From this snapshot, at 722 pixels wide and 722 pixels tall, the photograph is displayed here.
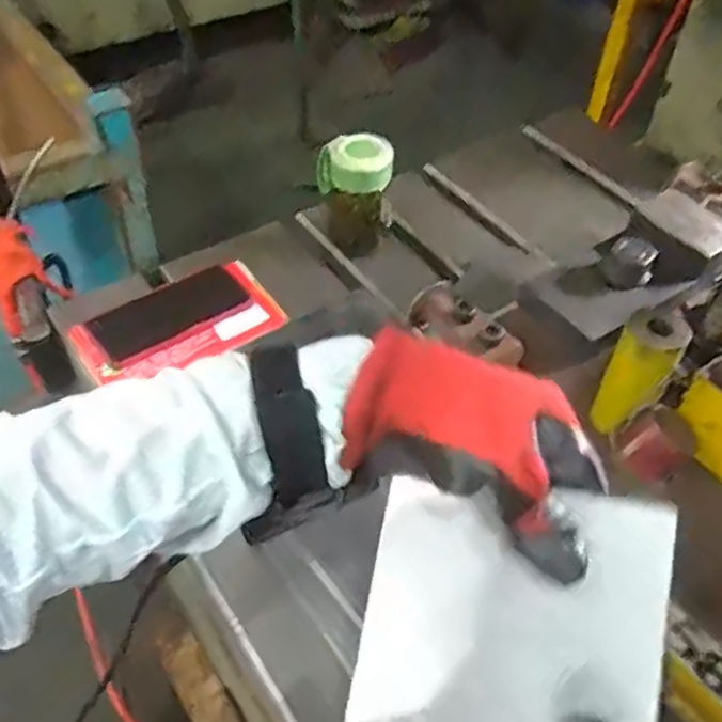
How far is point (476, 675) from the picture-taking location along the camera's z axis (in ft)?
1.023

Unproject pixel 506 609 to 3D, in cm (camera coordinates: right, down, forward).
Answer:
(6.1, 10.4, 31.5)

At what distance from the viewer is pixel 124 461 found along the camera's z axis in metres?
0.291

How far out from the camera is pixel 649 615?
298 millimetres

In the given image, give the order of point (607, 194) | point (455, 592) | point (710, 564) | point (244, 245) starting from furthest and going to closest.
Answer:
point (607, 194) > point (244, 245) > point (710, 564) > point (455, 592)

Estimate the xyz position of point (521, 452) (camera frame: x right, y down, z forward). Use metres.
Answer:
(0.064, 0.037, 0.301)

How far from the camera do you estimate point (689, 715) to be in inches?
19.90

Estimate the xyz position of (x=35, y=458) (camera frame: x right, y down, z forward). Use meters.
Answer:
(-0.125, 0.037, 0.288)

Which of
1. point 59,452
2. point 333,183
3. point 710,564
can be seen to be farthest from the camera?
point 333,183

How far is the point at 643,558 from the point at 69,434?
23.5cm

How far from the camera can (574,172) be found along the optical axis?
1035mm

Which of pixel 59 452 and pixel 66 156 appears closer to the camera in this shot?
pixel 59 452

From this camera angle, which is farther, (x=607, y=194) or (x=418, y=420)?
(x=607, y=194)

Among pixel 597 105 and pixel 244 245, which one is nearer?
pixel 244 245

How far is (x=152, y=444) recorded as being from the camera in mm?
292

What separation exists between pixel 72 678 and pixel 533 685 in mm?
1427

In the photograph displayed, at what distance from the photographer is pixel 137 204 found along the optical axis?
42.86 inches

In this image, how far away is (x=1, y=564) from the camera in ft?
0.913

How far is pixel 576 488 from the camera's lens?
0.316 m

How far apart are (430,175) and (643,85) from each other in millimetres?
472

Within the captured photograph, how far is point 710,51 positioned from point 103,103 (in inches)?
31.18

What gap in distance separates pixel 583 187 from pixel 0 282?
751mm

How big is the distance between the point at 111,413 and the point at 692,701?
44.1 cm
